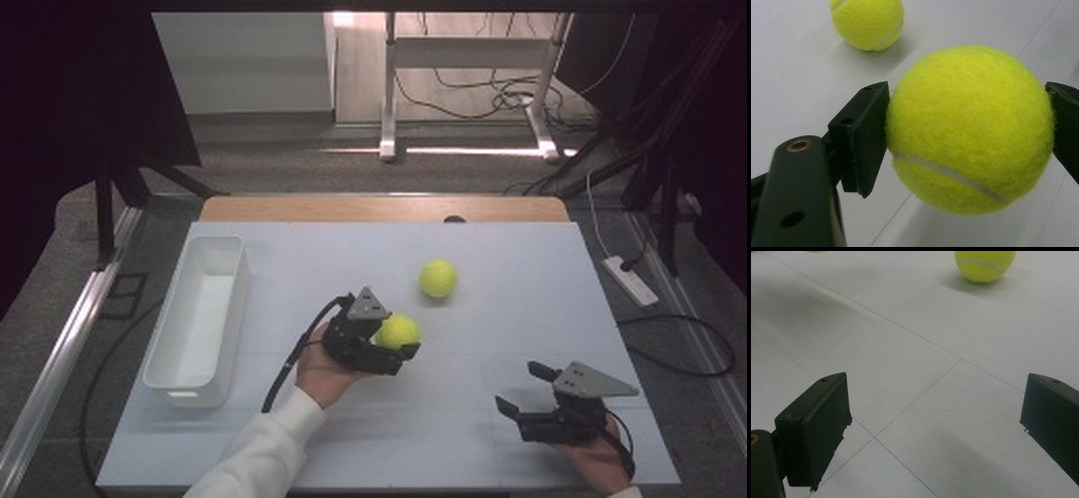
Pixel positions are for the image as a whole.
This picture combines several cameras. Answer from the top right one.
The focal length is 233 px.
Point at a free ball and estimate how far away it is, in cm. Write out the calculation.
Location: (867, 16)
Opposite edges: (832, 20), (903, 20)
Size in the image = 903 - 832 = 71 px
Real size ≈ 6.1 cm
Depth = focal length * real size / size in the image = 233 * 6.1 / 71 = 20.0 cm
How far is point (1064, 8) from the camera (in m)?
0.316
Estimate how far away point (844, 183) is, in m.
0.081
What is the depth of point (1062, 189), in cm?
18.1
